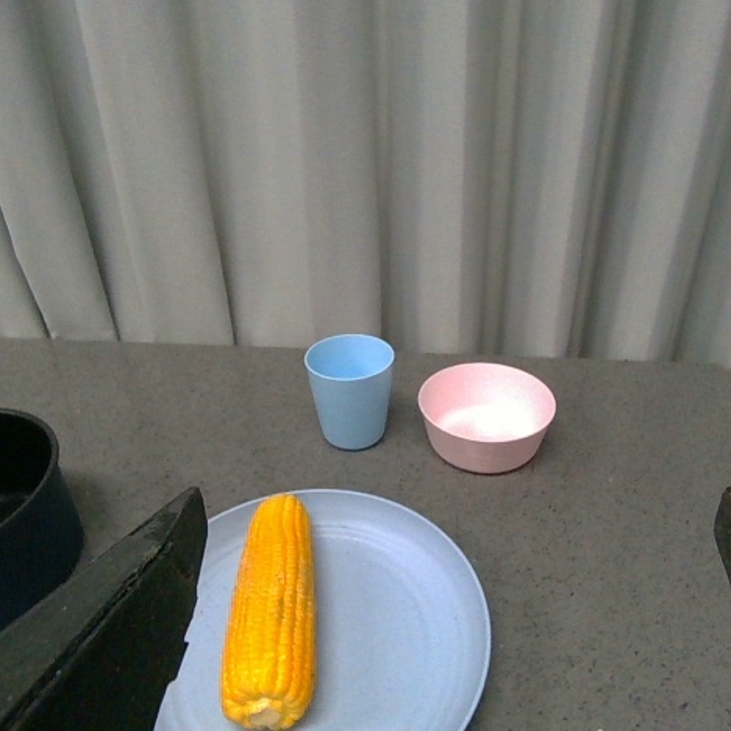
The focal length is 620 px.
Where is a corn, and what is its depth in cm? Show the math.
Location: (269, 661)
Opposite edges: (231, 612), (314, 612)
Span in the image = 314 - 231 = 83 px
Physical span: about 4.8 cm
Depth = focal length * physical span / span in the image = 620 * 4.8 / 83 = 35.9 cm
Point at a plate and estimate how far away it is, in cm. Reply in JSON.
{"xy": [402, 605], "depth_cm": 41.1}
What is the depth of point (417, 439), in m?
0.576
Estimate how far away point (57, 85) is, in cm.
61.7
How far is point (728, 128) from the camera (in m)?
0.607
